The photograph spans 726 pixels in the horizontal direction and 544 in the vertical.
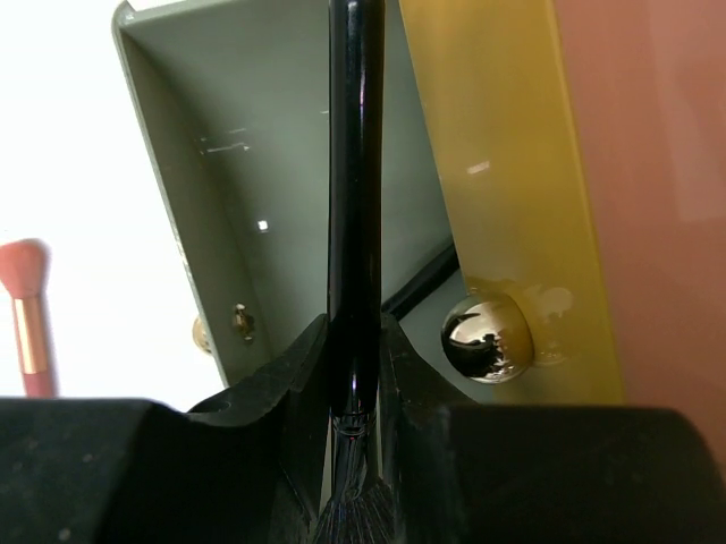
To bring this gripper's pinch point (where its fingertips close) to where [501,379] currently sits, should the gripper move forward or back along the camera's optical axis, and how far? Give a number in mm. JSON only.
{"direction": "back", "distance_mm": 19}

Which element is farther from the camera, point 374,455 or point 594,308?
point 374,455

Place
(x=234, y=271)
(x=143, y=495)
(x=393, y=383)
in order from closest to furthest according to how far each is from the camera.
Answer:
1. (x=143, y=495)
2. (x=393, y=383)
3. (x=234, y=271)

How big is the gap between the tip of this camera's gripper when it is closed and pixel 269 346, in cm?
9.6

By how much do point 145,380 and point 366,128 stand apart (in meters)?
0.203

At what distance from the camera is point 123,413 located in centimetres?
3.3

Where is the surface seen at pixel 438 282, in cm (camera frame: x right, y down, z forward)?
(3.3, 0.7, 22.4)

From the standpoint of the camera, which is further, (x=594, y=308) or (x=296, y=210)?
(x=296, y=210)

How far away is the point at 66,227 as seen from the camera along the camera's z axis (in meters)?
0.227

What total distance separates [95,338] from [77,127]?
10.9 centimetres

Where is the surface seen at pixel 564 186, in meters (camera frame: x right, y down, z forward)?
(0.041, -0.017, 0.094)

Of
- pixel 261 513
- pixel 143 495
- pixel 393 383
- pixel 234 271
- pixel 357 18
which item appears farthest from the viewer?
pixel 234 271

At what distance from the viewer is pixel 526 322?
12.9cm

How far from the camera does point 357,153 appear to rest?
11.4cm

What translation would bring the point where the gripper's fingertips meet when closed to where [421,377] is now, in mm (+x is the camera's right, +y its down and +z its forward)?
(16, 3, -59)

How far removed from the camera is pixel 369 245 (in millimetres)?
118

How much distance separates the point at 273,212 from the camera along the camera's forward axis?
0.739 ft

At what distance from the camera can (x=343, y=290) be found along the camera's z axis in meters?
0.119

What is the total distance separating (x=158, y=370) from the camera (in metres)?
0.242

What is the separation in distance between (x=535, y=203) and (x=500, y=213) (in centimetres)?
1.9

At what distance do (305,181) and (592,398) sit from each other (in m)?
0.163

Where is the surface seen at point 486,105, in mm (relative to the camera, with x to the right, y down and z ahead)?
(29, -41, 113)

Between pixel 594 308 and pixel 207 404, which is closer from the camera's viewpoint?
pixel 207 404

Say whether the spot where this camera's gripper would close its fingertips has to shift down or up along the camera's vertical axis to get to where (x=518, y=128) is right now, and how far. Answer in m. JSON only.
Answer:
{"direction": "up", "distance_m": 0.052}

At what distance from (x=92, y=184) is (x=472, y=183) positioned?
196 mm

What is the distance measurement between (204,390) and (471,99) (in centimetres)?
20.8

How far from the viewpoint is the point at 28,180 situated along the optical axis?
0.222 m
